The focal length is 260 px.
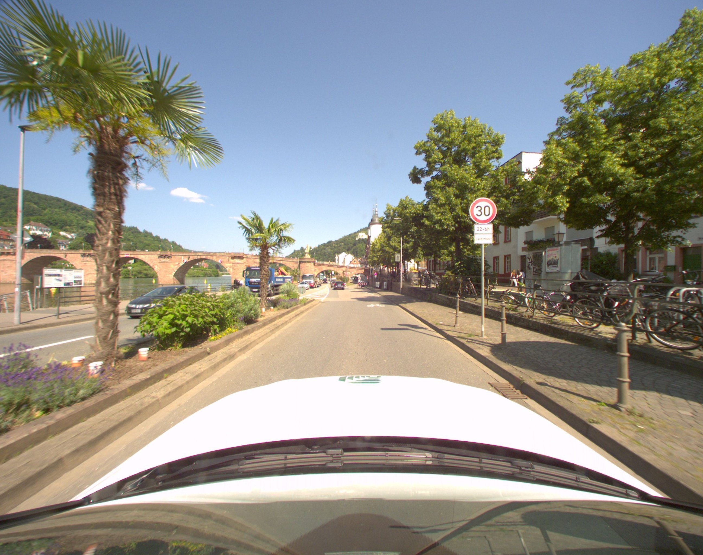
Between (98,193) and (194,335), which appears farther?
(194,335)

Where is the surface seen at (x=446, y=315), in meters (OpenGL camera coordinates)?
(3.23, -1.41, -9.50)

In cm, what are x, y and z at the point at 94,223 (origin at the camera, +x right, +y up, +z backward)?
(-359, 71, -361)

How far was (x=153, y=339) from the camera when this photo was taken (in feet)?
19.1

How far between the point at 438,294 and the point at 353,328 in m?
8.01

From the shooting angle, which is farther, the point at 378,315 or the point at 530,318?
the point at 378,315

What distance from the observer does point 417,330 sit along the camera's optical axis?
7.57 m

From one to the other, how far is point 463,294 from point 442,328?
655cm

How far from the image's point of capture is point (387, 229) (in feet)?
96.3

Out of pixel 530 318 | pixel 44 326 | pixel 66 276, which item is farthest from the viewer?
pixel 66 276

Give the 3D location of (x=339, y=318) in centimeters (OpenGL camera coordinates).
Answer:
(-64, -161, -1006)

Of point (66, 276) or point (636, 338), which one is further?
point (66, 276)

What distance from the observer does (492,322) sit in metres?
7.88

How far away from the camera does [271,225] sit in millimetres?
10042

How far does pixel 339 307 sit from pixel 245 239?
588 cm

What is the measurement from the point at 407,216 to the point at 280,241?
23.2 feet

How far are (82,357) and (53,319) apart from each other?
1113 cm

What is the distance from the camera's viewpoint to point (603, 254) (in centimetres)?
1953

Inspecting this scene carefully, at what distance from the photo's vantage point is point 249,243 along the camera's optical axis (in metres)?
10.6

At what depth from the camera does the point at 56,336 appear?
8140 mm

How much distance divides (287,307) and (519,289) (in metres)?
8.75

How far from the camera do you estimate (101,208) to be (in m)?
3.64

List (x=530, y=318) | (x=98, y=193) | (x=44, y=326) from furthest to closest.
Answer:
(x=44, y=326)
(x=530, y=318)
(x=98, y=193)
